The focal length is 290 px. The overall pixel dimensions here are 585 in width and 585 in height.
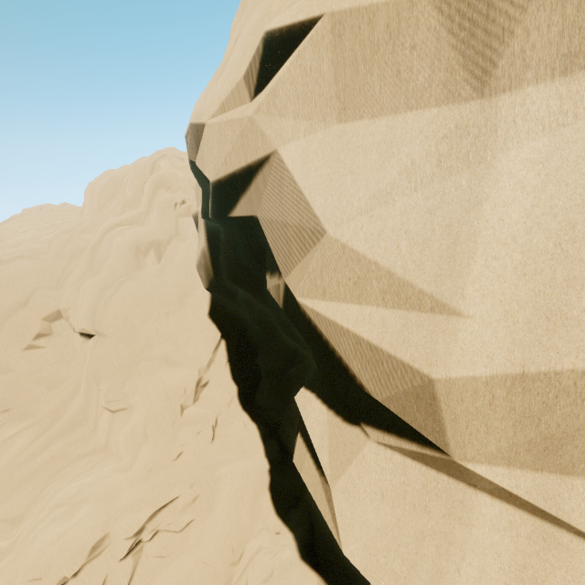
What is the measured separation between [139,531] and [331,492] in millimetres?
10102

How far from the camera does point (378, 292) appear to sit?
179 centimetres

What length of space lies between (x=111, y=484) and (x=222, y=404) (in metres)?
4.11

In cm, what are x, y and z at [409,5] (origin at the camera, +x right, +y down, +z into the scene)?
(64, -156, 160)

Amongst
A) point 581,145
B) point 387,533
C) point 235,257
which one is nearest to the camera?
point 581,145

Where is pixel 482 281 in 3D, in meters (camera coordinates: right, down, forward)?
(0.90, -0.05, 1.39)

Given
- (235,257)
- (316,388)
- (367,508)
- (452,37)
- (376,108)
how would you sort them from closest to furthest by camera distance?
(452,37) < (376,108) < (367,508) < (316,388) < (235,257)

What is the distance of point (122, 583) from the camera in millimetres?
9109

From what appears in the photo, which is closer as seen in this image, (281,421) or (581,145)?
(581,145)

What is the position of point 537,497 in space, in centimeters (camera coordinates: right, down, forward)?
(126, 106, 150)

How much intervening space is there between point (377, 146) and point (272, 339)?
7433mm

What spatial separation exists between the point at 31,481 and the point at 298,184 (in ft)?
45.1

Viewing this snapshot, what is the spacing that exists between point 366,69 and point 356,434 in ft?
8.58

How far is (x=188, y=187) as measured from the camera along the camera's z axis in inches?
523

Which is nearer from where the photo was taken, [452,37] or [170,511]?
[452,37]

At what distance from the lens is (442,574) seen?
1816mm

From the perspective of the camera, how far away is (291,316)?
9.95 feet

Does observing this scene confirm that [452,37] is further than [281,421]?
No

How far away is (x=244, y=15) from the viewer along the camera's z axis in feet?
14.9

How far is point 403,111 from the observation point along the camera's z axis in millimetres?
1711

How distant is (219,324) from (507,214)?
10.8 m

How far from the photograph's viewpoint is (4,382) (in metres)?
11.2

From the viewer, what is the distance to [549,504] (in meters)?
1.48
